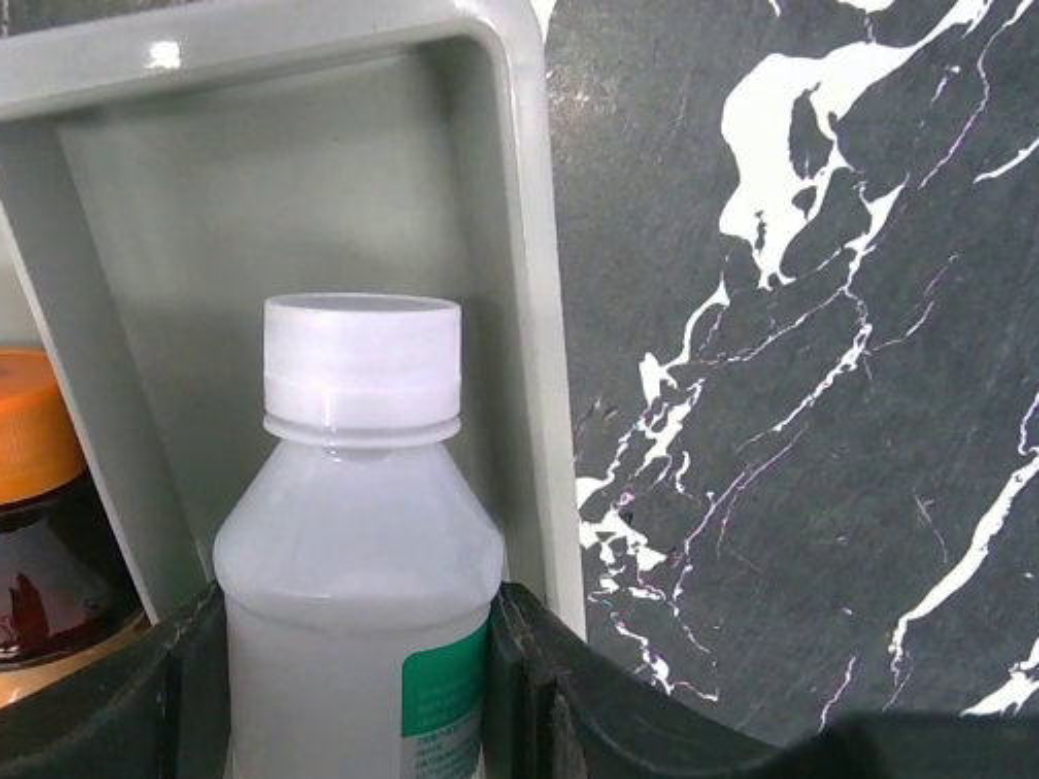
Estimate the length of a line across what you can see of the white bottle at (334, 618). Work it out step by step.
Real span: about 3.8 cm
Endpoints: (227, 618), (485, 618)
Span in the image = 485 - 227 = 258 px
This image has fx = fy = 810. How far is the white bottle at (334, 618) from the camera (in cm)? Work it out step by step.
Depth = focal length * real span / span in the image = 810 * 3.8 / 258 = 11.9 cm
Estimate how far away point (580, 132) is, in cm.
13.9
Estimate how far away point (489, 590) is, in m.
0.120
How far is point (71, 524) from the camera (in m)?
0.127
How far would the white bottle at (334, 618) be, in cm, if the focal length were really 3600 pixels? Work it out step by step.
Depth = focal length * real span / span in the image = 3600 * 3.8 / 258 = 53.0 cm
